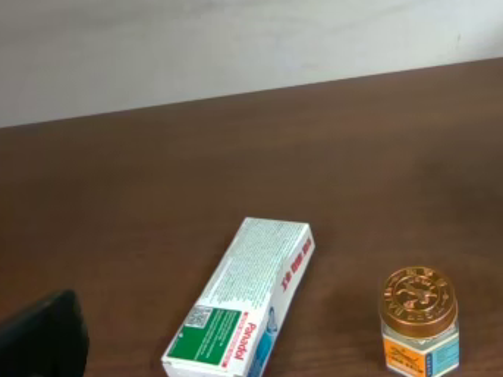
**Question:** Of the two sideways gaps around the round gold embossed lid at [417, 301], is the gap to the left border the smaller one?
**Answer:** no

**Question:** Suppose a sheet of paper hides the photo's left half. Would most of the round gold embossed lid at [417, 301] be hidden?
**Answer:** no

